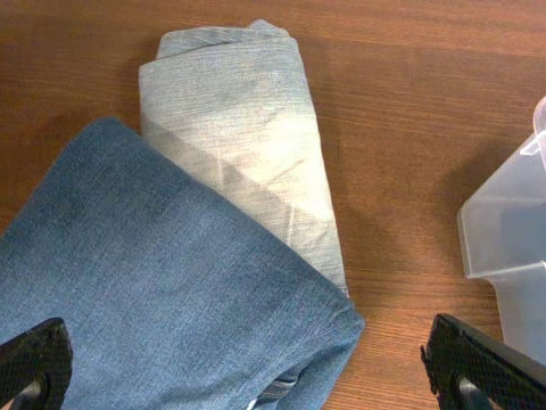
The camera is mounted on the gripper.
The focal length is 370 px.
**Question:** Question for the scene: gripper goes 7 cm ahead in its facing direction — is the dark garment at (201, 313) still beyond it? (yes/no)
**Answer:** yes

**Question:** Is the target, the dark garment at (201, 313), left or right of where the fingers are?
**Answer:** left

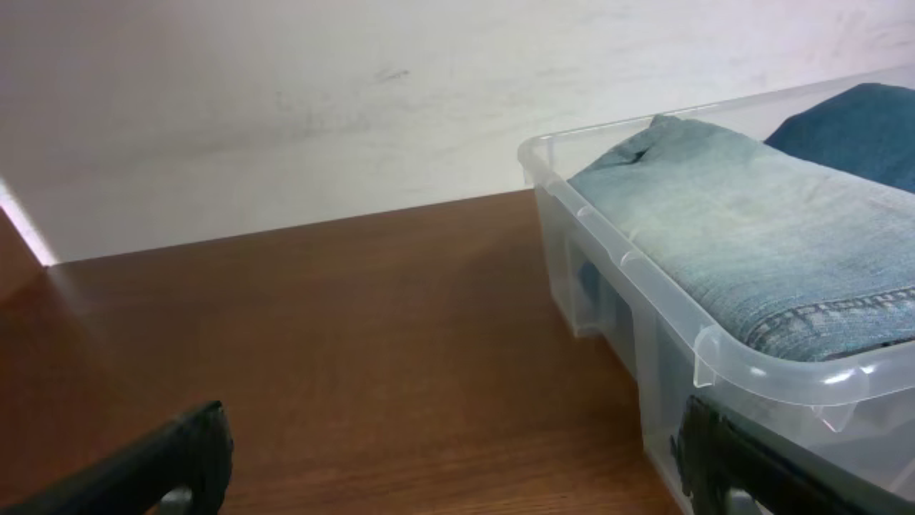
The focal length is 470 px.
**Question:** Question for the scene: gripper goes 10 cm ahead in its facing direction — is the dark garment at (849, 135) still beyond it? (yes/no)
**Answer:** yes

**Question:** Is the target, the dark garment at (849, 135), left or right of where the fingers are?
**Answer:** right

